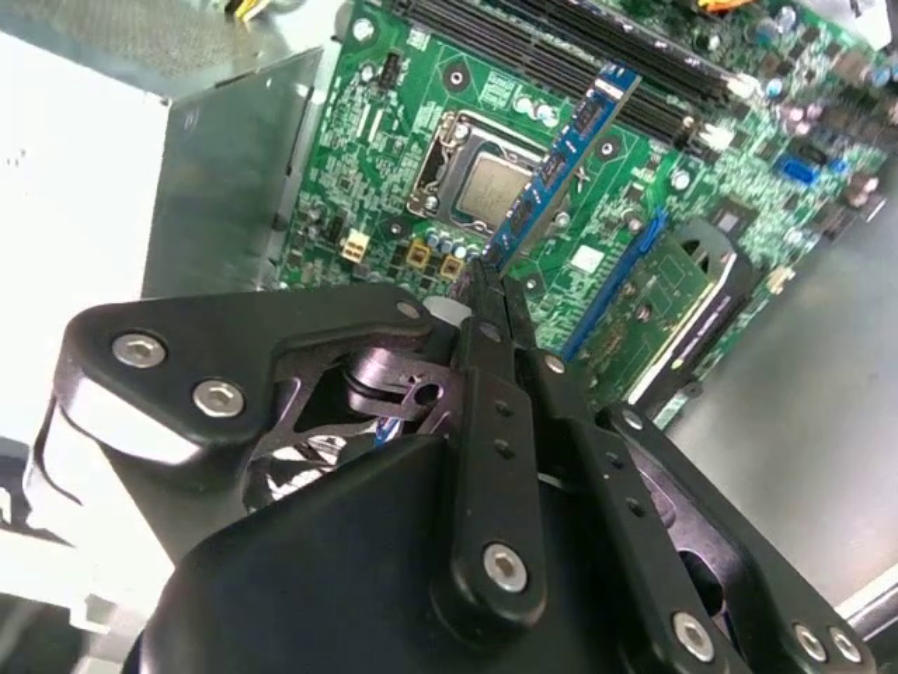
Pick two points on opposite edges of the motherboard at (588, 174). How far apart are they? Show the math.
Physical size ≈ 24.9 cm
Edges: (328, 99), (826, 243)
Size in the image = √((826 − 328)² + (243 − 99)²) = 518 px
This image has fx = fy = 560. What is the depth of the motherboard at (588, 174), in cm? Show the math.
Distance = focal length × physical size ÷ size in the image = 560 × 24.9 ÷ 518 = 26.9 cm
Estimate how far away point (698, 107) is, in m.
0.237
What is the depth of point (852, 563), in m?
0.196
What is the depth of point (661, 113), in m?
0.241
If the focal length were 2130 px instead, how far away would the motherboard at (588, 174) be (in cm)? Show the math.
Distance = focal length × physical size ÷ size in the image = 2130 × 24.9 ÷ 518 = 102.4 cm
